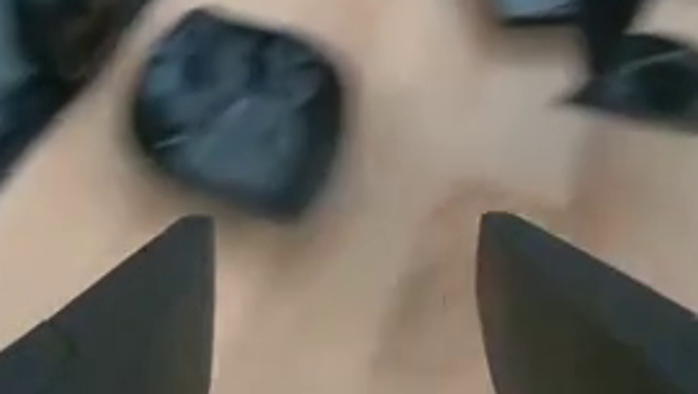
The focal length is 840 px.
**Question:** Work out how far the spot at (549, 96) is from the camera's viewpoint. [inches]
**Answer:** The depth is 14.2 in.

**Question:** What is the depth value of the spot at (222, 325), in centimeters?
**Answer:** Close to 28.3 cm.

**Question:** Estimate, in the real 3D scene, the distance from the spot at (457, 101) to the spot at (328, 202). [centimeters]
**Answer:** About 7.7 cm, straight-line.

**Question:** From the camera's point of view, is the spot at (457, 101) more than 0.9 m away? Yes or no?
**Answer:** no

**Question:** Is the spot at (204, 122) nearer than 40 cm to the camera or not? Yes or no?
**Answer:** yes

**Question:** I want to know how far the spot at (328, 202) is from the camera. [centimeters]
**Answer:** The spot at (328, 202) sits about 31.7 cm away.

